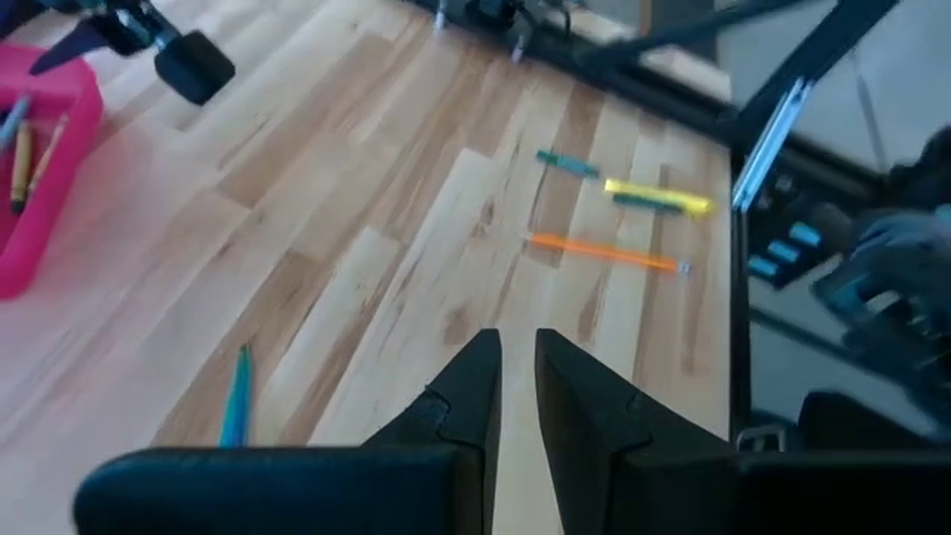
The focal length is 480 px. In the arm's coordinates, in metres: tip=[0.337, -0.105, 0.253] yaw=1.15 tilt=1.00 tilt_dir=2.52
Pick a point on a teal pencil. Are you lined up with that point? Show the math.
Teal pencil: at (235, 400)
Spot straight below the gripper: (380, 521)
Error right in the image ~ -0.106 m
Error up in the image ~ 0.069 m
Image right, in the arm's axes = (cos(yaw), sin(yaw)) = (cos(1.15), sin(1.15)) = (0.408, 0.913)
Image up, in the arm's axes = (-sin(yaw), cos(yaw)) = (-0.913, 0.408)
Move = error right * image right + error up * image up = -0.106 * (0.408, 0.913) + 0.069 * (-0.913, 0.408) = (-0.106, -0.069) m
Goal = tip + move = (0.337, -0.105) + (-0.106, -0.069) = (0.231, -0.174) m
Distance to move = sqrt((-0.106)**2 + (-0.069)**2) = 0.126 m
Lined up (within 0.02 m)? 0.126 >= 0.02, so no
